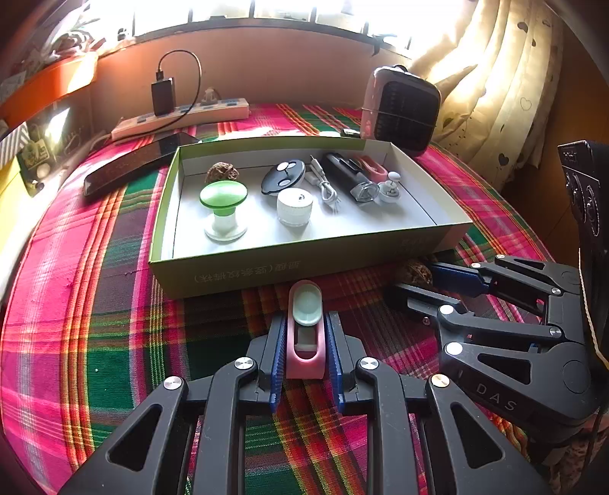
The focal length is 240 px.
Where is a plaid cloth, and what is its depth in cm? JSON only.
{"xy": [106, 323], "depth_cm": 10.6}
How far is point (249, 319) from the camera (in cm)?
12.8
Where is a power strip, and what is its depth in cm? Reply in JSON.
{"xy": [235, 109], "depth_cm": 32.6}
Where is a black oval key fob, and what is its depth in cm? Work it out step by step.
Location: (288, 172)
Edge pixels: (261, 188), (304, 164)
Apparent size = sqrt((304 - 261)^2 + (188 - 164)^2) = 49 px
Real size ≈ 4.3 cm
Distance = focal length * real size / apparent size = 240 * 4.3 / 49 = 21.1 cm
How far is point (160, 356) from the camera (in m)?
0.103
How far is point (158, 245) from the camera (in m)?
0.114
